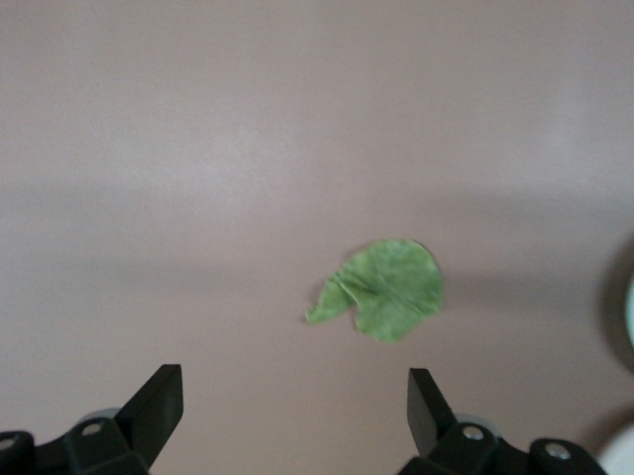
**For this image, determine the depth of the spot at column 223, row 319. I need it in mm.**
about 444 mm

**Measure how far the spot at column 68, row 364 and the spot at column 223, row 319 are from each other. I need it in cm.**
about 21.5 cm

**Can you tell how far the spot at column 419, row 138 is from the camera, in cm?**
about 39.2 cm

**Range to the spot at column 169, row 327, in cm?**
about 45.3 cm

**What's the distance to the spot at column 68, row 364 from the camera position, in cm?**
about 47.6 cm

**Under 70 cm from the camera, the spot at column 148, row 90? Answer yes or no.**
yes

